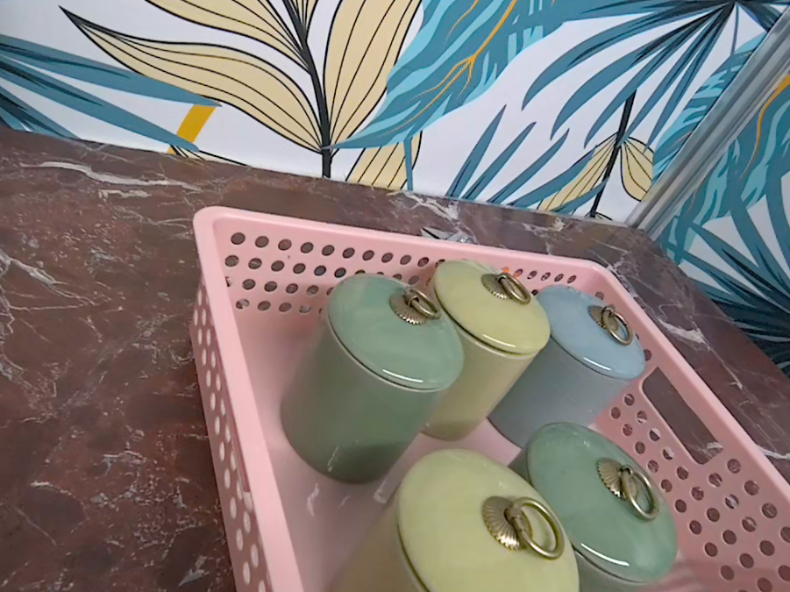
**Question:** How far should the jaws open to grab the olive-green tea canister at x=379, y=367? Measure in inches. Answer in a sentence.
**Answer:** The real-world width of the olive-green tea canister at x=379, y=367 is close to 2.8 in.

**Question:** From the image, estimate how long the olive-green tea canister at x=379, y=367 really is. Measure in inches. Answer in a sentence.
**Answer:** The maximum extent of the olive-green tea canister at x=379, y=367 is roughly 4.3 in.

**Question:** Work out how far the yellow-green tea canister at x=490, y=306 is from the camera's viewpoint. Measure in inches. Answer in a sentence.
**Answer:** The yellow-green tea canister at x=490, y=306 is at a depth of 13.8 in.

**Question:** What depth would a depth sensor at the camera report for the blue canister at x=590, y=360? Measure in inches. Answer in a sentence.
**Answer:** From the lens, the blue canister at x=590, y=360 is about 14.5 in away.

